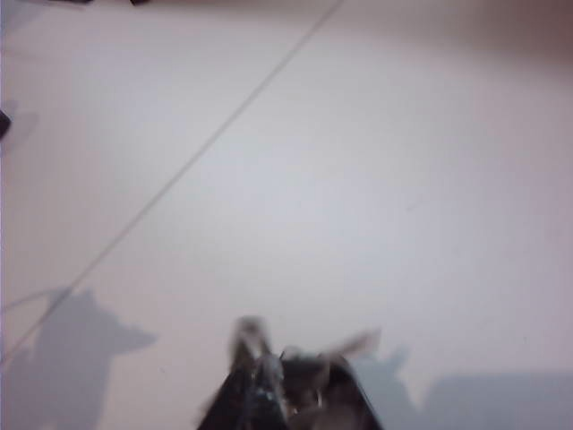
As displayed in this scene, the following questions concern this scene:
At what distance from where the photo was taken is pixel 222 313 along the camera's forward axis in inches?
10.14

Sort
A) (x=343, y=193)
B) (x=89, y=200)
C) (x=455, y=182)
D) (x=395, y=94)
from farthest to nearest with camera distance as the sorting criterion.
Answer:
(x=89, y=200) → (x=395, y=94) → (x=343, y=193) → (x=455, y=182)

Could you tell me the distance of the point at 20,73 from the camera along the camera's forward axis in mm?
636

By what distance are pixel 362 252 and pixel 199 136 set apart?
0.202 metres

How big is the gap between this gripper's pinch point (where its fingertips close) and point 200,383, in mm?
159

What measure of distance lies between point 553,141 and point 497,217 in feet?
0.202

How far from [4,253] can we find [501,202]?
416 mm

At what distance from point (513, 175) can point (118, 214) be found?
0.987 feet

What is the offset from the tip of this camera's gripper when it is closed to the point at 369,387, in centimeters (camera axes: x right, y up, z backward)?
(4.8, -4.9, -10.8)

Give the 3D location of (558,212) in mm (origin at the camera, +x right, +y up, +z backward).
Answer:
(142, 0, -218)

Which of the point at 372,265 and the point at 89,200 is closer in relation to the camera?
the point at 372,265

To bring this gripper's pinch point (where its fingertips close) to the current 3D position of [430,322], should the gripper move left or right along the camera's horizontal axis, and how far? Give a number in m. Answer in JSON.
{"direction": "right", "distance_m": 0.080}

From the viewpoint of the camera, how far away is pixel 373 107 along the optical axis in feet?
1.022

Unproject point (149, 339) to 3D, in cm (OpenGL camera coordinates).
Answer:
(-9.2, -8.2, -26.6)

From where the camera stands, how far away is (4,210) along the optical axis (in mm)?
421

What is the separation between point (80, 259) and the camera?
13.21 inches

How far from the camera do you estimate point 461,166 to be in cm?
25.5

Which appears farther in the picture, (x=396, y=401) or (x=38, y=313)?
(x=38, y=313)

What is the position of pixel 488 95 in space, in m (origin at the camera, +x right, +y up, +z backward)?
(0.134, 0.080, -0.278)

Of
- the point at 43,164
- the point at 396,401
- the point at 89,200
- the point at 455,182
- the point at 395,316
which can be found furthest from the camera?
the point at 43,164

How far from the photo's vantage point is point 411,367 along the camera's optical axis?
0.663 ft

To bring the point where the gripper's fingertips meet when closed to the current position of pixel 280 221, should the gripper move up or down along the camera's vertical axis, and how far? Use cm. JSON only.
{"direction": "up", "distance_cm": 3.2}

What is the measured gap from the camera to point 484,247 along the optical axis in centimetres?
22.2

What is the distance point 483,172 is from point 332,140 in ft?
0.358

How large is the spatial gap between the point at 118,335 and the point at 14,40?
729mm

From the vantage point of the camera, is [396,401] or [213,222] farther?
[213,222]

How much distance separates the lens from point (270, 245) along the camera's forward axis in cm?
27.4
